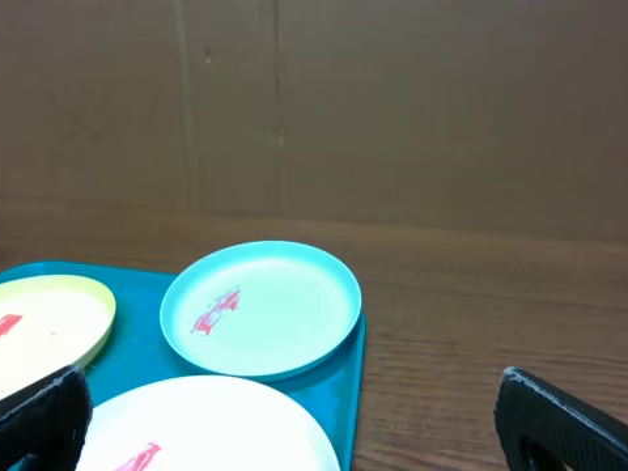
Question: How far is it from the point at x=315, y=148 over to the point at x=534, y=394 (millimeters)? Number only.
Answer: 549

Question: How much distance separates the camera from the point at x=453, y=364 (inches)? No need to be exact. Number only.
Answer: 14

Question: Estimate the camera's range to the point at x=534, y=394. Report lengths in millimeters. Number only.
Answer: 83

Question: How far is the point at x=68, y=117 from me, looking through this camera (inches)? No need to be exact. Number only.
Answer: 26

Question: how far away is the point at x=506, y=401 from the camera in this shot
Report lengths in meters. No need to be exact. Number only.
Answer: 0.09

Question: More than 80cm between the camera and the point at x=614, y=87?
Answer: no

